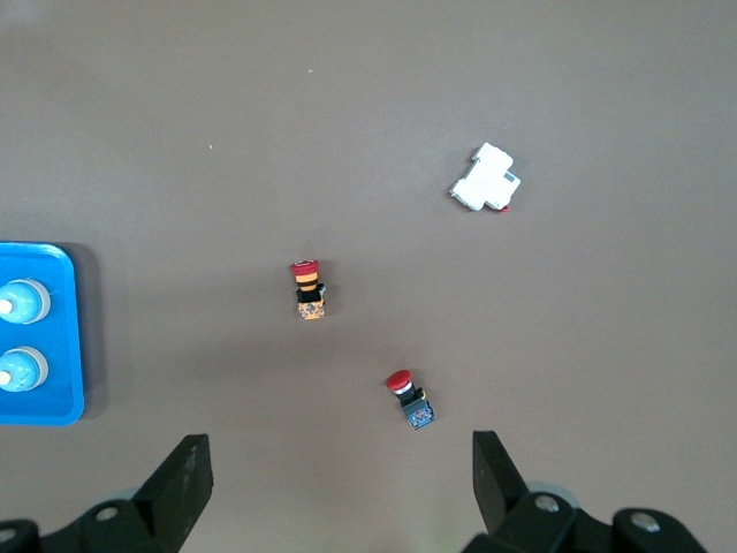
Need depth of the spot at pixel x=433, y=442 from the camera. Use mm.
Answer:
659 mm
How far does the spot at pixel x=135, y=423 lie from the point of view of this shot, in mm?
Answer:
668 mm
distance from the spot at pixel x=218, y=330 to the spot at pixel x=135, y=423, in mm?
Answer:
201 mm
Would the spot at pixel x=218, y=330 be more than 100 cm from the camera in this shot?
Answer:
nope
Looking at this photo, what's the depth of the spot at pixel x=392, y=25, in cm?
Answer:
57.0 cm
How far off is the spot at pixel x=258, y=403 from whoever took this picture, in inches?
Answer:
25.9 in
